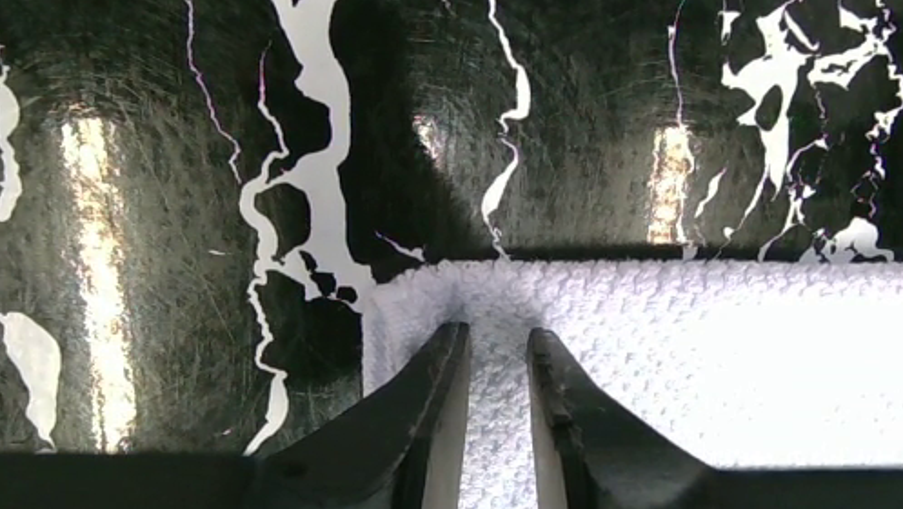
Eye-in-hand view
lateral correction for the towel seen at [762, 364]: 7 centimetres right
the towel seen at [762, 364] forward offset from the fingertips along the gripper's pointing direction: 1 centimetre
